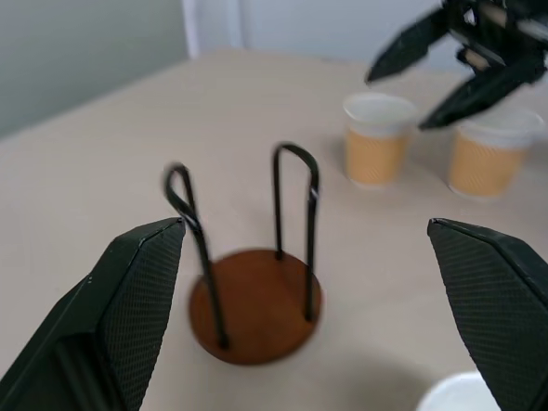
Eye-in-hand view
I need to know: is the surface at (308, 366) nearer the camera than the surface at (157, 299) is? Answer in JSON.
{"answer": false}

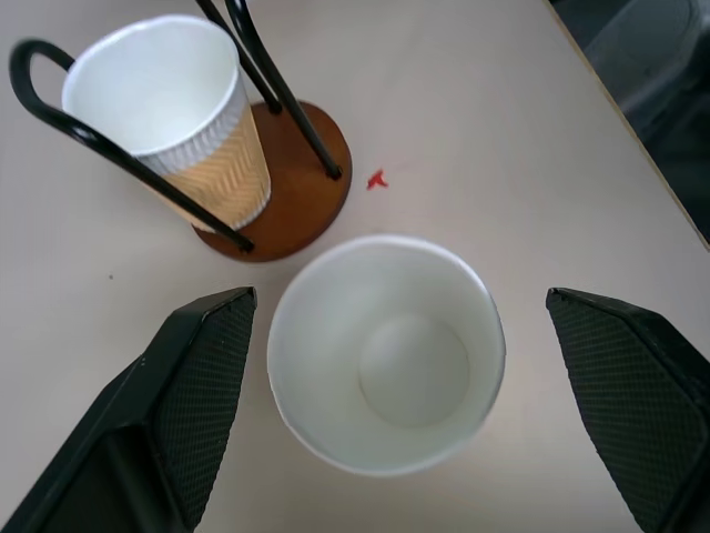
I need to know: is the surface at (632, 328) nearer the camera than the surface at (582, 146) is? Answer in JSON.
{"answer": true}

